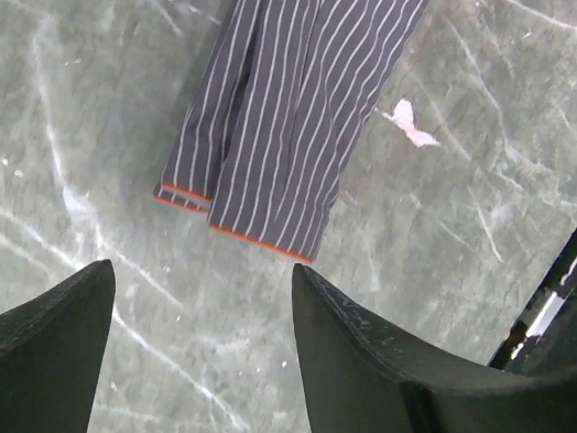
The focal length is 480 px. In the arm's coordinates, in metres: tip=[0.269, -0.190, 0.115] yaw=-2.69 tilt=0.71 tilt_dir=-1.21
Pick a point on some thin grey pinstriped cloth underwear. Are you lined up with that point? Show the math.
Thin grey pinstriped cloth underwear: pixel (327, 6)
Going straight down, the gripper lands at: (195, 215)
Offset right in the image ≈ 0.064 m
Offset up in the image ≈ 0.105 m
Image right, in the arm's axes = (cos(yaw), sin(yaw)) = (cos(-2.69), sin(-2.69)) = (-0.900, -0.436)
Image up, in the arm's axes = (-sin(yaw), cos(yaw)) = (0.436, -0.900)
Move = offset right × image right + offset up × image up = 0.064 × (-0.900, -0.436) + 0.105 × (0.436, -0.900) = (-0.012, -0.122) m
New position = tip + move = (0.269, -0.190) + (-0.012, -0.122) = (0.257, -0.312) m
Distance to move = √((-0.012)² + (-0.122)²) = 0.123 m
Lined up (within 0.02 m)? 0.123 ≥ 0.02, so no
